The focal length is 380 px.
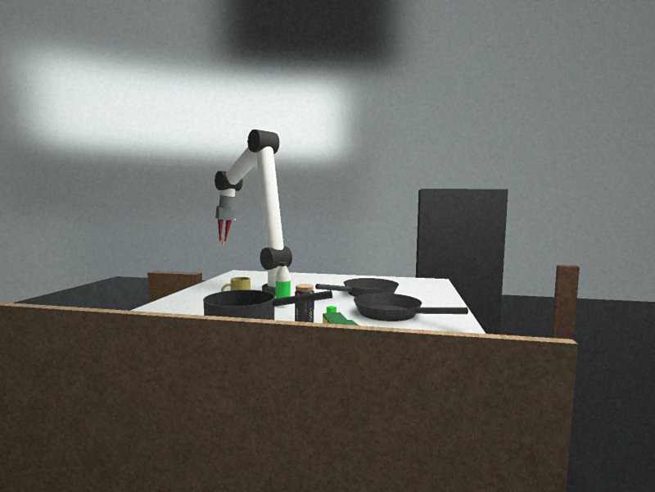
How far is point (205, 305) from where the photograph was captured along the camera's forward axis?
104.0 centimetres

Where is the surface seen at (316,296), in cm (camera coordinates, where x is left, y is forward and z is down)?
(3.0, 105.4, 13.8)

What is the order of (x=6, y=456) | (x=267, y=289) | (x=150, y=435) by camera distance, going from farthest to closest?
(x=267, y=289)
(x=6, y=456)
(x=150, y=435)

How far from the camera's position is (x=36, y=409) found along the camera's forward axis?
79.9 cm

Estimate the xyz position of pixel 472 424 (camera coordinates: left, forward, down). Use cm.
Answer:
(-24.1, 63.9, 29.7)

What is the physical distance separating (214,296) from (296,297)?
262mm

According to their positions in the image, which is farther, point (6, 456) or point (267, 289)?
point (267, 289)

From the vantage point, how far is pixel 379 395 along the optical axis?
663mm

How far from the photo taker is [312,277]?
6.597 feet

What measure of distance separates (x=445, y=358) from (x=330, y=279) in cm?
134.8

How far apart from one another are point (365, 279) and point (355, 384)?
1.11m

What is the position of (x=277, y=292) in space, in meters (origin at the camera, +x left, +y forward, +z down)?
(0.186, 1.412, 0.171)

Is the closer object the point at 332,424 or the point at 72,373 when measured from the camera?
the point at 332,424

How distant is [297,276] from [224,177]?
0.62m

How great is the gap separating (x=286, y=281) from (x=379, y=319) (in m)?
0.37

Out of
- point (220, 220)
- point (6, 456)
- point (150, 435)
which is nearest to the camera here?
point (150, 435)

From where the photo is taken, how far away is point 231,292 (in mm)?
1181

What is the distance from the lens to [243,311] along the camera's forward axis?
39.50 inches

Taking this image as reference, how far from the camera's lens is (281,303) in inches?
42.13

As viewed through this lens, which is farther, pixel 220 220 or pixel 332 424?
pixel 220 220

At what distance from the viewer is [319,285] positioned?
1.48 m

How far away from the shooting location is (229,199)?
1881 millimetres

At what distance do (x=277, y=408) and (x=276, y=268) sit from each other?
936 millimetres
